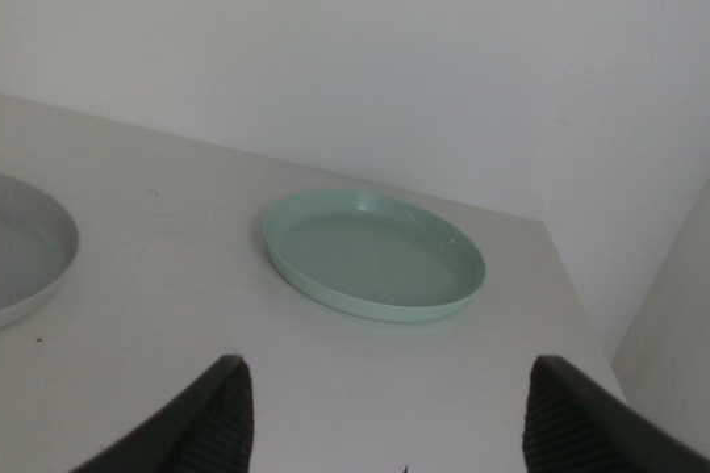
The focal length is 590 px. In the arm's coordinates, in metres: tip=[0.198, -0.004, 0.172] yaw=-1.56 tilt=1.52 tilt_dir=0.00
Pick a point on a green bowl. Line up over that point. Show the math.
Green bowl: at (375, 254)
Where the gripper would land: below the picture
Error right in the picture ≈ 0.027 m
Error up in the picture ≈ 0.369 m
Picture right, in the arm's axes = (cos(yaw), sin(yaw)) = (cos(-1.56), sin(-1.56)) = (0.011, -1.000)
Picture up, in the arm's axes = (-sin(yaw), cos(yaw)) = (1.000, 0.011)
Move = error right × picture right + error up × picture up = 0.027 × (0.011, -1.000) + 0.369 × (1.000, 0.011) = (0.369, -0.023) m
Goal = tip + move = (0.198, -0.004) + (0.369, -0.023) = (0.567, -0.027) m
Distance to move = √(0.369² + (-0.023)²) = 0.370 m
Lined up before moving (within 0.02 m)? 0.370 ≥ 0.02, so no
